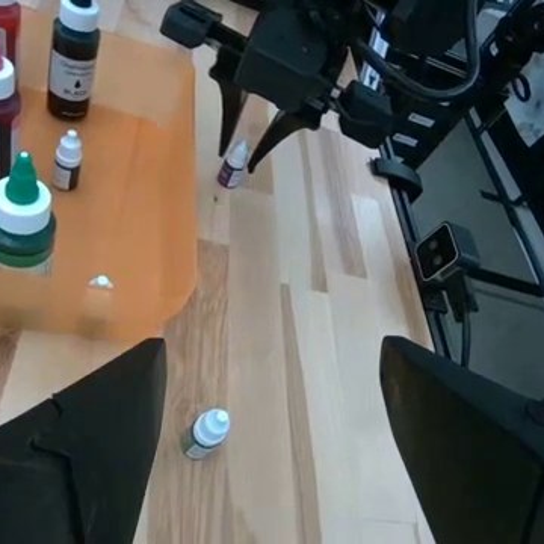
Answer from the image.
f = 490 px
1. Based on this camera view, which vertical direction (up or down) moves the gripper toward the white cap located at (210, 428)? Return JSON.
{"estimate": "down"}
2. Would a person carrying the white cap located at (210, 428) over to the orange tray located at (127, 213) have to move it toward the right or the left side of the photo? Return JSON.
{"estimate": "left"}
